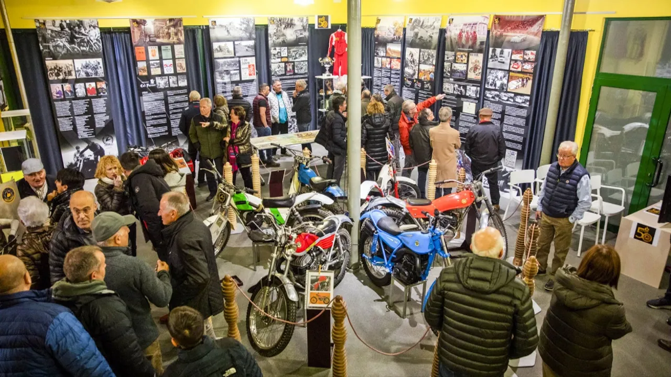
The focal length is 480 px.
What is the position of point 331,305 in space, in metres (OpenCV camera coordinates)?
(-0.03, 0.85, 3.48)

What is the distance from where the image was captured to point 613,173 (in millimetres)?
6258

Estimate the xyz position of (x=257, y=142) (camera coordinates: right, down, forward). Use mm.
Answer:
(-1227, -718, 7477)

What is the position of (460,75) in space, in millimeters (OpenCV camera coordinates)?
(1995, -1819, 7652)

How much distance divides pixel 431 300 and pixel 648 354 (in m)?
2.53

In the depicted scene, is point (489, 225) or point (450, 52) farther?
point (450, 52)

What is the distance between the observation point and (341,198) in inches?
225

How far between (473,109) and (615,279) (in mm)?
5171

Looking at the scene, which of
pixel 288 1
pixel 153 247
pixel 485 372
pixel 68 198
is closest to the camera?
pixel 485 372

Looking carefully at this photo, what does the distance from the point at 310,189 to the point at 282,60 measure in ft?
13.7

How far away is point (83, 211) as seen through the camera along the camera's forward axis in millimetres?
3455

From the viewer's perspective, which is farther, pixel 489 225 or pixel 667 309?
pixel 489 225

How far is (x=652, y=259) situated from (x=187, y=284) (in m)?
4.64

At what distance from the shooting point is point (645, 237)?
16.3 feet

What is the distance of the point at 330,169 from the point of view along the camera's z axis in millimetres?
7203

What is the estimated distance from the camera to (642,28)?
5637 mm

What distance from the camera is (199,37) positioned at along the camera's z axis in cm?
878

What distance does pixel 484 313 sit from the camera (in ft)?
8.52

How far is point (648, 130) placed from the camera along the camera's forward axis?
18.9ft

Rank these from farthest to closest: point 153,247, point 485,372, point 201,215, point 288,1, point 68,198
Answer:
point 288,1, point 201,215, point 153,247, point 68,198, point 485,372

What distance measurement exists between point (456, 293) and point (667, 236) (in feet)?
11.3

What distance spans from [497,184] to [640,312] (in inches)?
95.6
